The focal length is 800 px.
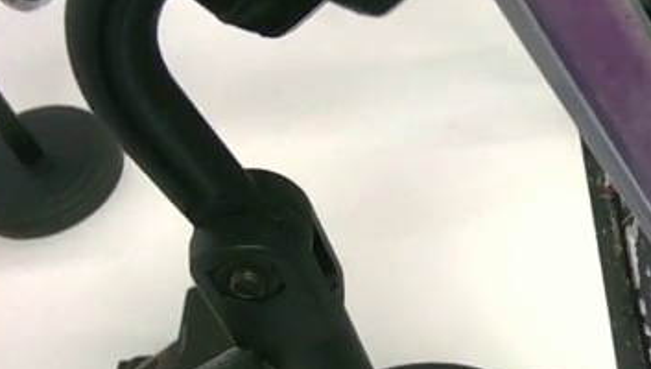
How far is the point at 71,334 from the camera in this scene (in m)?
0.558

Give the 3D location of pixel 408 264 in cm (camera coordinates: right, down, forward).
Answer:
(5.7, 5.4, 53.3)

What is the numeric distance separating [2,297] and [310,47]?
0.288 meters

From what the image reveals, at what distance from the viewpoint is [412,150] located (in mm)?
588

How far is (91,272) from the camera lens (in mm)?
585

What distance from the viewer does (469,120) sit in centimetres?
59.5

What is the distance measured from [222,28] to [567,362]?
40.2cm

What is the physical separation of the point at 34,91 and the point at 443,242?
36.0 cm

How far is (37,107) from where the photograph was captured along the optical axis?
67.0 cm

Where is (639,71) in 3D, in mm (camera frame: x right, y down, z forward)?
(31, -12, 76)

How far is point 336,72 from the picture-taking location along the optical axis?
649 mm

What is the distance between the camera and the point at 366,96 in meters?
0.628

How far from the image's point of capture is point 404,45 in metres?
0.652

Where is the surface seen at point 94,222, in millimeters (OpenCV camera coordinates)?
(-156, 29, 609)

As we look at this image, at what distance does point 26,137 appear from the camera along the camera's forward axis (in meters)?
0.621

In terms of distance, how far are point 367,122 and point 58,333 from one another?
0.835 ft

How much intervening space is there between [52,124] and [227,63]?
13.5 cm
